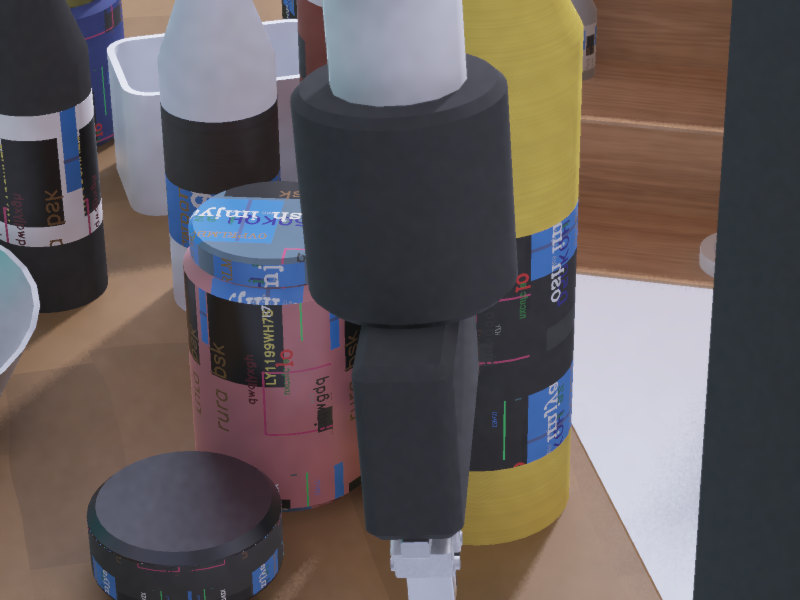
distance camera the can seen at <186, 529>
[A] 3 feet
[B] 1 foot
=> [A] 3 feet
Which has more distance from the camera: the surface at <132, 115> or the jar seen at <268, 348>?
[A] the surface at <132, 115>
[B] the jar seen at <268, 348>
=> [A] the surface at <132, 115>
Next, the distance between the can seen at <186, 529> and the surface at <92, 297>.
=> 1 foot
Depth to the surface at <679, 324>, please.
[A] 10 feet
[B] 6 feet
[C] 18 feet
=> [A] 10 feet
